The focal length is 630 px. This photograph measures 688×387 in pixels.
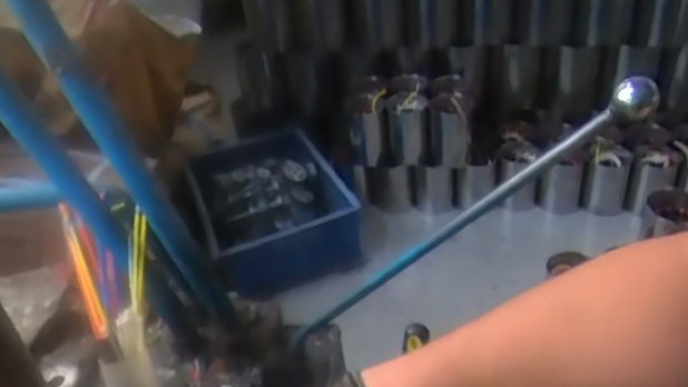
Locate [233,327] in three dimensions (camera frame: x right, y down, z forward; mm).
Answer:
(-114, 138, 646)

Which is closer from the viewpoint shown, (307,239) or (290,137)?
(307,239)

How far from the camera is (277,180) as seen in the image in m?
1.37

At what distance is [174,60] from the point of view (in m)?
1.16

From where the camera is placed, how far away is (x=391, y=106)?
4.460 ft

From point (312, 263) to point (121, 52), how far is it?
50.8 centimetres

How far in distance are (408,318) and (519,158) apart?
476 millimetres

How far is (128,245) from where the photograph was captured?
57.3 cm

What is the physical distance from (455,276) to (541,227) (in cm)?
26.3

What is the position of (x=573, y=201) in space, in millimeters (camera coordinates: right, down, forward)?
(485, 18, 1326)

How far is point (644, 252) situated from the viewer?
0.42 m

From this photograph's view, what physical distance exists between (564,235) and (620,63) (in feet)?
1.37

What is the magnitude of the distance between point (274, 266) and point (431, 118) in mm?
417

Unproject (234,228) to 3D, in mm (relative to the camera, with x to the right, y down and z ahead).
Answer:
(-228, 73, 1309)

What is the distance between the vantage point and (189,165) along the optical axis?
4.371 ft

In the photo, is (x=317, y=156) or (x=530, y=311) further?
(x=317, y=156)

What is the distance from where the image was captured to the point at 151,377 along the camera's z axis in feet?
1.93

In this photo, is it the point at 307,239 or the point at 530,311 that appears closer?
the point at 530,311

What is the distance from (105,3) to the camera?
931mm

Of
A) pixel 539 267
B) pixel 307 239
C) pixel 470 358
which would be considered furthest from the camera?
pixel 539 267

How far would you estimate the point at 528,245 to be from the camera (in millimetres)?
1310

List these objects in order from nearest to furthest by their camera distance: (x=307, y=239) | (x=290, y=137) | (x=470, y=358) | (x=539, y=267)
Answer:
(x=470, y=358) < (x=307, y=239) < (x=539, y=267) < (x=290, y=137)

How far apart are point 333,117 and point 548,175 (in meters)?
0.49
